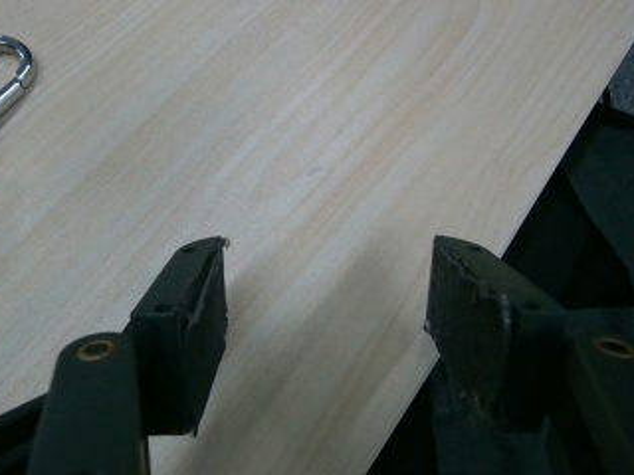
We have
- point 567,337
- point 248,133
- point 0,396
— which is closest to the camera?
point 567,337

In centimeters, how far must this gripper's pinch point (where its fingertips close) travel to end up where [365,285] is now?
1.3

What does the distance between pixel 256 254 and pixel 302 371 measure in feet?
0.111

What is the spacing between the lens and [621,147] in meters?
0.270

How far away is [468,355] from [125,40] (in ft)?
0.459

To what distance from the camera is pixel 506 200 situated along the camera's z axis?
13.4 cm

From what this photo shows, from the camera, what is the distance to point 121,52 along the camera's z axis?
0.453 feet

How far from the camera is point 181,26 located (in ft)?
0.472

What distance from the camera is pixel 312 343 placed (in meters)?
0.114

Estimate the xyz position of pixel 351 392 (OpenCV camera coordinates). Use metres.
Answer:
(0.009, 0.040, 0.111)

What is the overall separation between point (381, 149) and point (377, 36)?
0.045 meters

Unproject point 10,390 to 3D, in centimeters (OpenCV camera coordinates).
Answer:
(-7.6, 3.8, 10.2)

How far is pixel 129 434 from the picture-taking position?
0.049m

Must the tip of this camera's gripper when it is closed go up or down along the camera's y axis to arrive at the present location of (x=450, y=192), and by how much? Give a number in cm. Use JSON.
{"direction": "up", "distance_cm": 2.1}

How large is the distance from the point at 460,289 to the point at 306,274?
4.7 centimetres

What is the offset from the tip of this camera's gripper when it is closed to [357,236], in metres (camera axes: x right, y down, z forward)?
(0.008, -0.008, 0.011)

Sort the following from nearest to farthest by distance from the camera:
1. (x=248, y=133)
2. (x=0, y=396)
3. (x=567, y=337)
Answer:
1. (x=567, y=337)
2. (x=0, y=396)
3. (x=248, y=133)

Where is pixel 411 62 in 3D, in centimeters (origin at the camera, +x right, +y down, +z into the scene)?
(3.2, -6.0, 14.8)

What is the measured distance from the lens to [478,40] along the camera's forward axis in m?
0.154

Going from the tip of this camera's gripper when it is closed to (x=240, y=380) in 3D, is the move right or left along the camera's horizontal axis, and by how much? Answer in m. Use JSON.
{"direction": "left", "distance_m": 0.023}

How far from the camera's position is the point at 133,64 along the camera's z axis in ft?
0.449

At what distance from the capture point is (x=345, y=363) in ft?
0.370

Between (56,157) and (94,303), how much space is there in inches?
1.85

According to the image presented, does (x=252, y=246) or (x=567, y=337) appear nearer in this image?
(x=567, y=337)

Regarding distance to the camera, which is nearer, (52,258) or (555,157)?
(52,258)

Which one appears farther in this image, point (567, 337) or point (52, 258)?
point (52, 258)

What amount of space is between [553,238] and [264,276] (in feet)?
0.603
